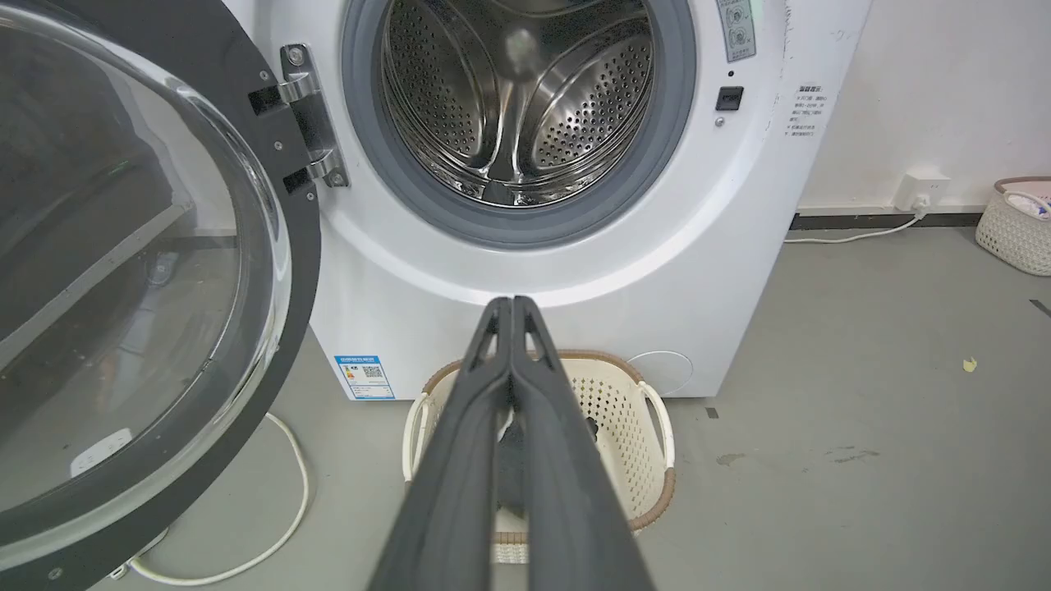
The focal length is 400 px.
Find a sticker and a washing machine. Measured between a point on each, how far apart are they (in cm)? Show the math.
Sticker: at (808, 116), depth ≈ 36.7 cm
Washing machine: at (345, 165), depth ≈ 42.9 cm
Offset in the image plane ≈ 46.2 cm
Depth offset = 42.9 − 36.7 = 6.2 cm
Straight-line distance = √(offset in the image plane² + depth offset²) = √(46.2² + 6.2²) = 46.6 cm
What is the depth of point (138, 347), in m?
0.303
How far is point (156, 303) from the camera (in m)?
0.310
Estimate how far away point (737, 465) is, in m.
0.583
